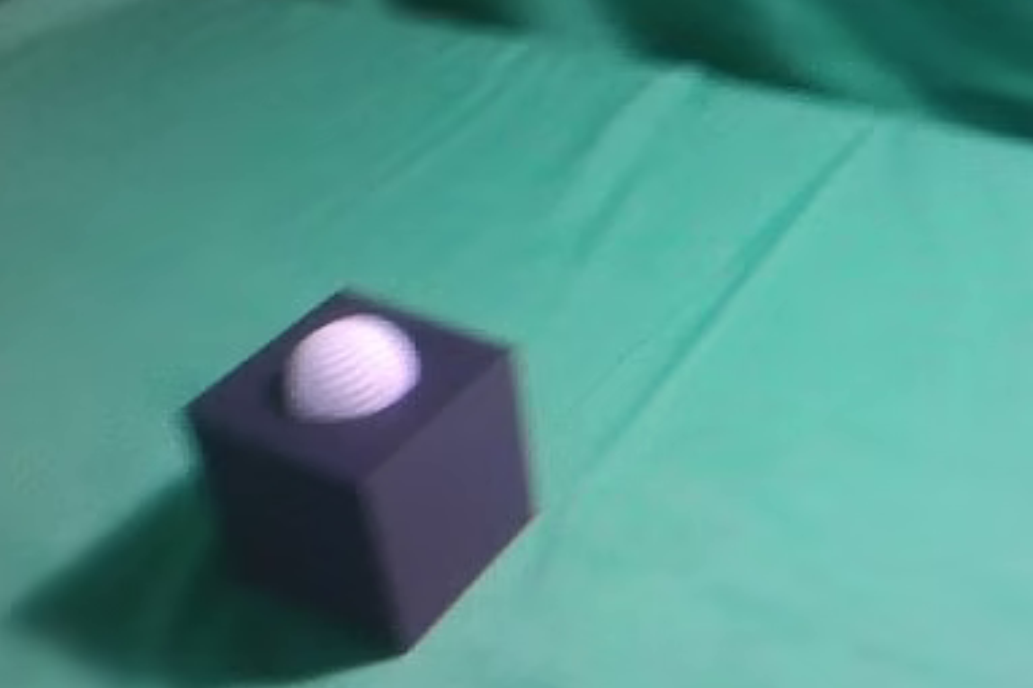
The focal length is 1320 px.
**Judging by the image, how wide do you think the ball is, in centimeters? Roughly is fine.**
4 cm

